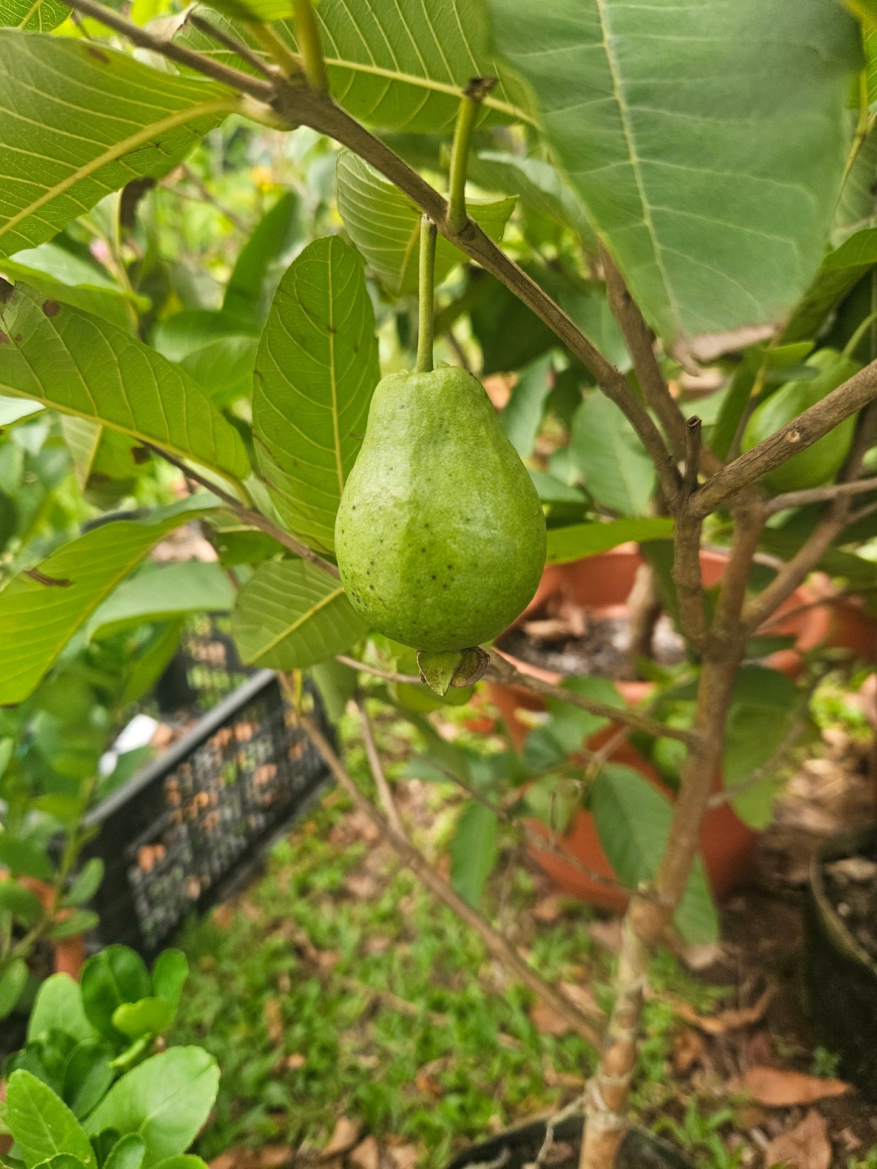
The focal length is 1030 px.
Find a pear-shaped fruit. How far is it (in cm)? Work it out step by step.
Position in the image: (437, 515)
Edge pixels: (428, 373), (446, 649)
Span in pixels = √((446 − 428)² + (649 − 373)²) = 277 px
Physical span ≈ 8.4 cm
Depth = focal length × physical span / span in pixels = 1030 × 8.4 / 277 = 31.2 cm
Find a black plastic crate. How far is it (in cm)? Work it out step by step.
Position in the image: (203, 815)
Edge pixels: (95, 939), (310, 688)
Span in pixels = √((310 − 95)² + (939 − 688)²) = 330 px
Physical span ≈ 25.9 cm
Depth = focal length × physical span / span in pixels = 1030 × 25.9 / 330 = 80.8 cm
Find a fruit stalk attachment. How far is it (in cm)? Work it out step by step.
Position in the image: (462, 148)
Edge pixels: (451, 230), (476, 77)
Span in pixels = √((476 − 451)² + (230 − 77)²) = 155 px
Physical span ≈ 4.1 cm
Depth = focal length × physical span / span in pixels = 1030 × 4.1 / 155 = 27.2 cm
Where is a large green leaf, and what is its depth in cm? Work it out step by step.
Position in the image: (314, 386)
Edge pixels: (302, 535), (330, 236)
Span in pixels = √((330 − 302)² + (535 − 236)²) = 300 px
Physical span ≈ 10.8 cm
Depth = focal length × physical span / span in pixels = 1030 × 10.8 / 300 = 37.1 cm
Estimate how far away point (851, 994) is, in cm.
60.4
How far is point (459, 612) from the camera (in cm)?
30.6
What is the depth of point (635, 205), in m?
0.244
